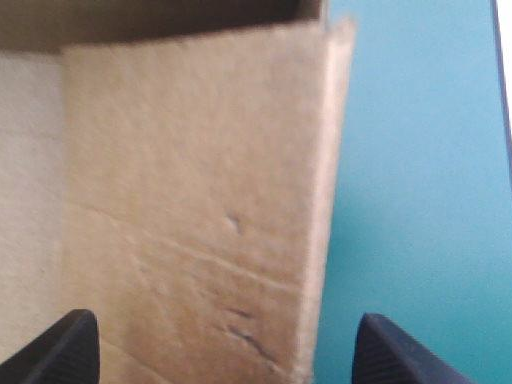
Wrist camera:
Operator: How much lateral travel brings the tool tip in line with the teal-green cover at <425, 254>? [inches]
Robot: 3.1 inches right
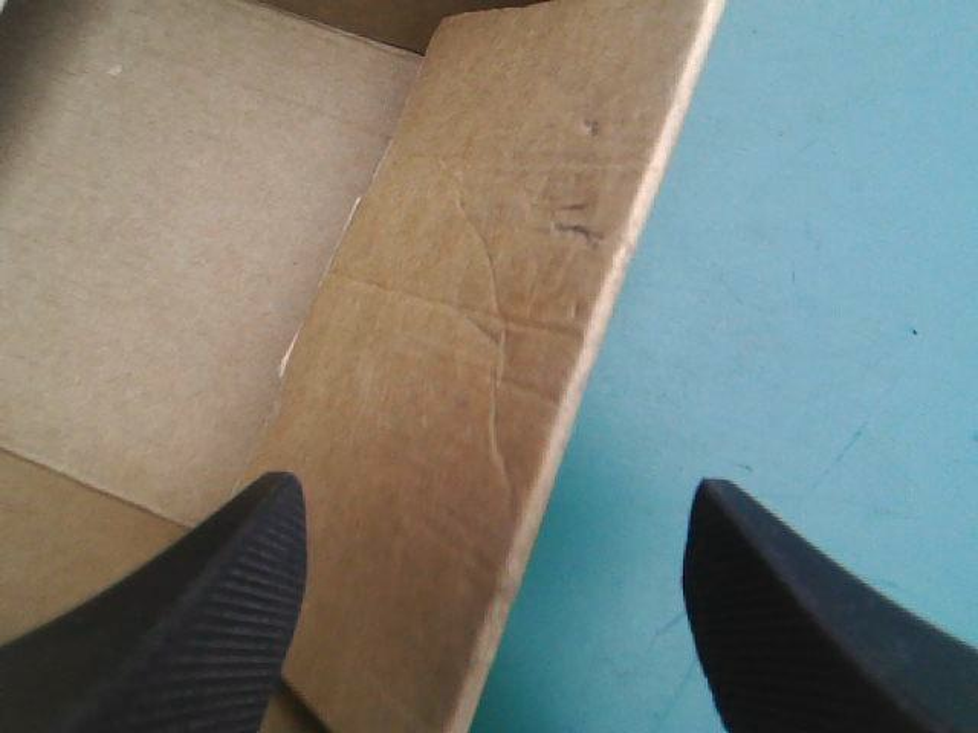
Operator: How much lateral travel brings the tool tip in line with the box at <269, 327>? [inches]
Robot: 2.9 inches left
